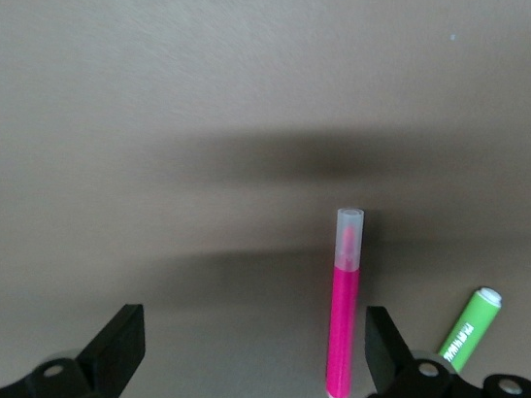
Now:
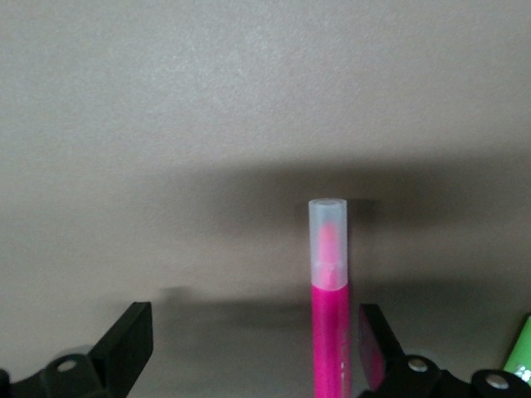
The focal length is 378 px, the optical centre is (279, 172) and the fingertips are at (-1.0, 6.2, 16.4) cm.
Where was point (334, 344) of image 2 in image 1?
[347, 314]
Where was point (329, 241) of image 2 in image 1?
[350, 238]
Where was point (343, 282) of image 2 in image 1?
[357, 266]
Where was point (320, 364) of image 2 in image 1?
[336, 336]
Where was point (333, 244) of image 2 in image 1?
[353, 241]
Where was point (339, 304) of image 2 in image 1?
[353, 281]
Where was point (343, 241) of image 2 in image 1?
[360, 238]
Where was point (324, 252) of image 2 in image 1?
[346, 246]
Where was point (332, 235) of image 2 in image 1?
[353, 235]
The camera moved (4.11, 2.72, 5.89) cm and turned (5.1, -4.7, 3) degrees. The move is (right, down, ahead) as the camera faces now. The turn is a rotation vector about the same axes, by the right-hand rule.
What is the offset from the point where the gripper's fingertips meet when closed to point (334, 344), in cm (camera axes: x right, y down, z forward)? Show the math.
In image 1: (347, 314)
Lens distortion: small
Corrected for the turn = (347, 314) rotated by (-5.1, 4.7, -3) degrees = (392, 352)
Parallax in x = 392 − 334 = 58 px
Pixels from centre = 392 − 279 = 113 px
Depth = (focal length × move right − pixels from centre × move ahead) ÷ parallax = (378 × 4.11 − 113 × 5.89) ÷ 58 = (1553.58 − 665.57) ÷ 58 = 888.01 ÷ 58 = 15.3 cm
Right of the camera = (x − centre x) × depth ÷ focal length = (334 − 279) × 15.3 ÷ 378 = 2.2 cm
Down from the camera = (y − centre y) × depth ÷ focal length = (344 − 172) × 15.3 ÷ 378 = 7.0 cm
From the fingertips = (right, down, depth) − fingertips = (2.2, 7.0, 15.3) − (-1.0, 6.2, 16.4) = (3.2, 0.8, -1.1) cm
Between the fingers? maybe
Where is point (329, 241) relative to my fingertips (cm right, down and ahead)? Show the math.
In image 1: (350, 238)
Lens distortion: small
Corrected for the turn = (350, 238) rotated by (-5.1, 4.7, -3) degrees = (389, 270)
Parallax in x = 389 − 329 = 60 px
Pixels from centre = 389 − 279 = 110 px
Depth = (focal length × move right − pixels from centre × move ahead) ÷ parallax = (378 × 4.11 − 110 × 5.89) ÷ 60 = (1553.58 − 647.9) ÷ 60 = 905.68 ÷ 60 = 15.1 cm
Right of the camera = (x − centre x) × depth ÷ focal length = (329 − 279) × 15.1 ÷ 378 = 2.0 cm
Down from the camera = (y − centre y) × depth ÷ focal length = (241 − 172) × 15.1 ÷ 378 = 2.8 cm
From the fingertips = (right, down, depth) − fingertips = (2.0, 2.8, 15.1) − (-1.0, 6.2, 16.4) = (3.0, -3.4, -1.3) cm
Between the fingers? no
